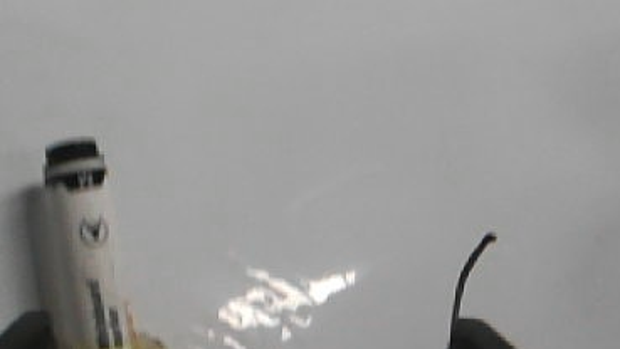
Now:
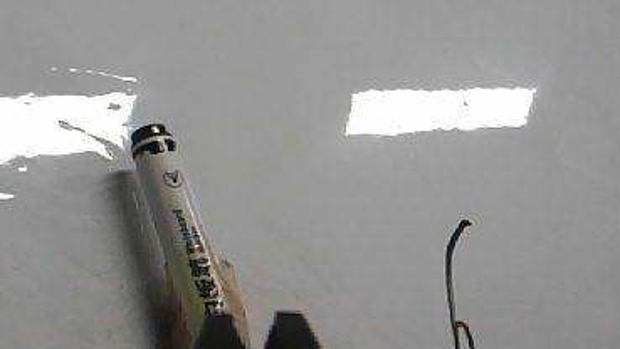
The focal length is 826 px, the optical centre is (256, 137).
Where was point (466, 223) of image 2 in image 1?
[490, 239]
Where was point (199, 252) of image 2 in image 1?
[114, 347]
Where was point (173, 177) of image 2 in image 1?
[94, 229]
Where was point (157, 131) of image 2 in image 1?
[80, 153]
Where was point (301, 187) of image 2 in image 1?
[287, 201]
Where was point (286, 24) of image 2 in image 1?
out of view
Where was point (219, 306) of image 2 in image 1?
out of view
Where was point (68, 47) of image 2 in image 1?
out of view
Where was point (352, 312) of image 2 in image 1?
out of view
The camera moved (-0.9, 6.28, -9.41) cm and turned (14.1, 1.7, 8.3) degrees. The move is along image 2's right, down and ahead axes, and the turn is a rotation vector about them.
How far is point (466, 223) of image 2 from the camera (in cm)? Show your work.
Match in image 1: (490, 239)
Lens distortion: small
Corrected for the turn = (490, 239) rotated by (-14.1, -1.7, -8.3) degrees = (505, 418)
Shift in y = 418 − 223 = 195 px
Pixels from centre = 418 − 137 = 281 px
Depth = (focal length × move down − pixels from centre × move ahead) / shift = (826 × 6.28 − 281 × (-9.41)) / 195 = (5187.28 − (-2644.21)) / 195 = 7831.49 / 195 = 40.2 cm
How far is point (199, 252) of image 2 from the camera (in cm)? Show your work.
Match in image 1: (114, 347)
Lens distortion: small
Corrected for the turn = (114, 347) rotated by (-14.1, -1.7, -8.3) degrees = (124, 607)
Shift in y = 607 − 252 = 355 px
Pixels from centre = 607 − 137 = 470 px
Depth = (focal length × move down − pixels from centre × move ahead) / shift = (826 × 6.28 − 470 × (-9.41)) / 355 = (5187.28 − (-4422.7)) / 355 = 9609.98 / 355 = 27.1 cm
